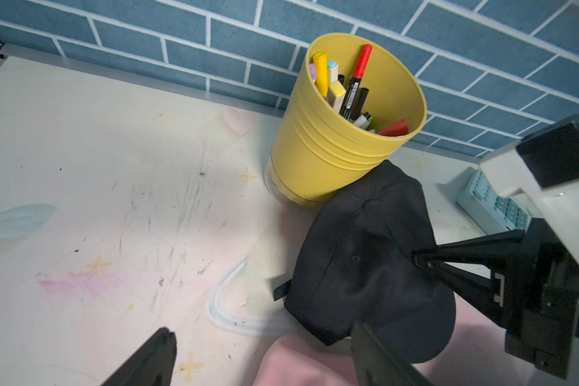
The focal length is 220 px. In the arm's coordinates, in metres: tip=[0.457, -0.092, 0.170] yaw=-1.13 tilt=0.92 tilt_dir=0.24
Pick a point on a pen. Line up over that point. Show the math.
Pen: pixel (357, 79)
Going straight down, the gripper lands at: (225, 319)
Error right in the picture ≈ 0.109 m
Error up in the picture ≈ 0.215 m
Picture right, in the arm's axes = (cos(yaw), sin(yaw)) = (cos(-1.13), sin(-1.13)) = (0.427, -0.904)
Picture up, in the arm's axes = (-sin(yaw), cos(yaw)) = (0.904, 0.427)
Move = error right · picture right + error up · picture up = 0.109 · (0.427, -0.904) + 0.215 · (0.904, 0.427) = (0.241, -0.007) m
Goal = tip + move = (0.457, -0.092) + (0.241, -0.007) = (0.698, -0.099) m
Length of the move = √(0.241² + (-0.007)²) = 0.241 m
Lined up before moving (within 0.02 m)? 0.241 ≥ 0.02, so no
